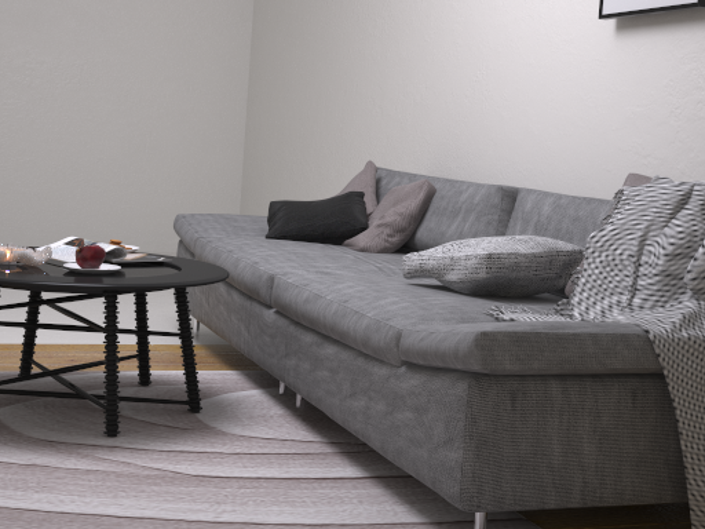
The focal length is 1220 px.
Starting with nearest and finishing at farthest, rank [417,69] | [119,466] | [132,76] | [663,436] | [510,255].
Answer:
1. [663,436]
2. [119,466]
3. [510,255]
4. [417,69]
5. [132,76]

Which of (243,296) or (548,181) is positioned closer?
(243,296)

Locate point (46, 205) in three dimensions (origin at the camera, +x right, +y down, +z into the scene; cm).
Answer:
(-209, -40, 832)

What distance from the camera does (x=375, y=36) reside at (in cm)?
634

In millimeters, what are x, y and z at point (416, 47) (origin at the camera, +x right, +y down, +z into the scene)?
(309, -1046, 5821)

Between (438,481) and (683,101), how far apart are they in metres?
1.70

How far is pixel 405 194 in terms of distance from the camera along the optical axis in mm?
4758

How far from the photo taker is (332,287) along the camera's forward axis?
359 cm

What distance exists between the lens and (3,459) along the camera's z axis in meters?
3.12

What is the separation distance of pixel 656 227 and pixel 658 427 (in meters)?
0.56

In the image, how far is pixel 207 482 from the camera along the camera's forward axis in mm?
3039

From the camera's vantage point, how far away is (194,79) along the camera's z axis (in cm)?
856

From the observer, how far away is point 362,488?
3.08 metres

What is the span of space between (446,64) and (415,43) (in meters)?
0.41

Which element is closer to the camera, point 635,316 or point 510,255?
point 635,316

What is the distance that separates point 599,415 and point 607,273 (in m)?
0.56

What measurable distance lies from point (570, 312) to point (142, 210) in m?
5.66

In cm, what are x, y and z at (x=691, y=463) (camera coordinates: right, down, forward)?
(74, 43, 271)

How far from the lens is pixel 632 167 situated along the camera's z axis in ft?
13.3

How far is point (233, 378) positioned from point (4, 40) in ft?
15.2

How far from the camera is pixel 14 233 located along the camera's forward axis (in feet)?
27.1

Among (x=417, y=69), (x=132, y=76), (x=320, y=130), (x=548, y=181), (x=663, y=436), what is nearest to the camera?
(x=663, y=436)

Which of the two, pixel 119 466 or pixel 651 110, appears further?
pixel 651 110
